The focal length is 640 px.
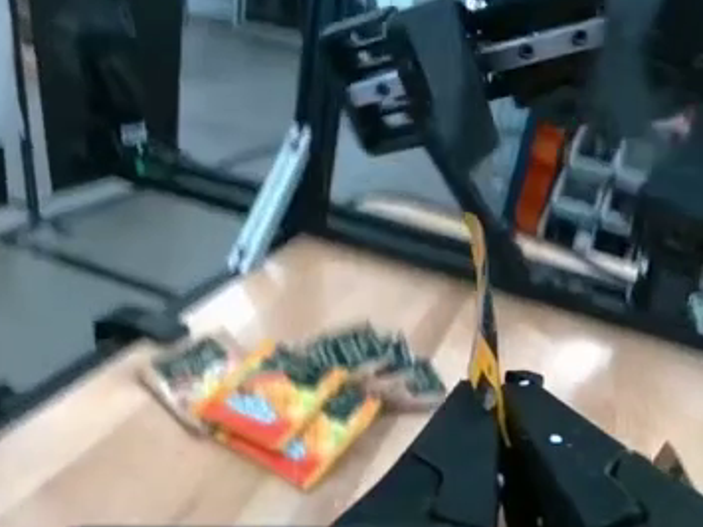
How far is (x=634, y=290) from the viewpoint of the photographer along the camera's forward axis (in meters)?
0.584

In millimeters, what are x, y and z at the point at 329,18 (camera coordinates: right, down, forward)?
(-17, -214, 576)

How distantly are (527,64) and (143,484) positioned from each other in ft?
0.905

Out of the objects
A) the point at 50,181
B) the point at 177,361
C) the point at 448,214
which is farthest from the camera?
the point at 50,181

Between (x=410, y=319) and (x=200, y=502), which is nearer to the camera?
(x=200, y=502)

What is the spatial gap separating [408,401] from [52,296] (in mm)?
1906

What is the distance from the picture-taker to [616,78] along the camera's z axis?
0.194m

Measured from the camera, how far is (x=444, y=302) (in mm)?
576

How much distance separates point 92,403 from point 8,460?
57 millimetres

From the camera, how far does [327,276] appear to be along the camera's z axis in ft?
1.939

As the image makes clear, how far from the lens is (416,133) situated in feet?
0.842

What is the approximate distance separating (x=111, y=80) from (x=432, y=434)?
27.62 inches

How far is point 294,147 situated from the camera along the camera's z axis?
0.621 metres

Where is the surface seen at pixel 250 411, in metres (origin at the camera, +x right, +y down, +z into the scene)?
(-0.058, 0.087, 0.386)

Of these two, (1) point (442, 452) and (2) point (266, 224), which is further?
(2) point (266, 224)

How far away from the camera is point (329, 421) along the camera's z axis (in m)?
0.391

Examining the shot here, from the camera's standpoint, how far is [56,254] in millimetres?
2334
